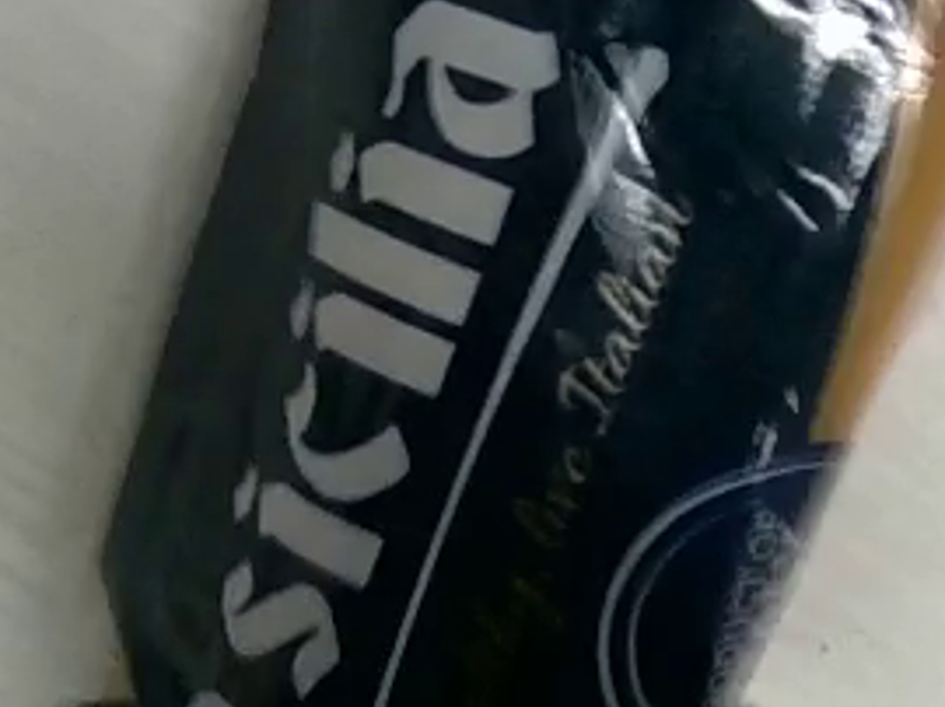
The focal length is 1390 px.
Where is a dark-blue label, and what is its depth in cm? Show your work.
Pixel: (470, 477)
Opposite edges: (169, 341), (797, 527)
Size in the image = √((797 − 169)² + (527 − 341)²) = 655 px
Actual size ≈ 5.7 cm
Distance = focal length × actual size ÷ size in the image = 1390 × 5.7 ÷ 655 = 12.1 cm
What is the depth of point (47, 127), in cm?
13.3
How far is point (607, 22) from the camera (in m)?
0.10
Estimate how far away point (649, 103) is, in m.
0.10
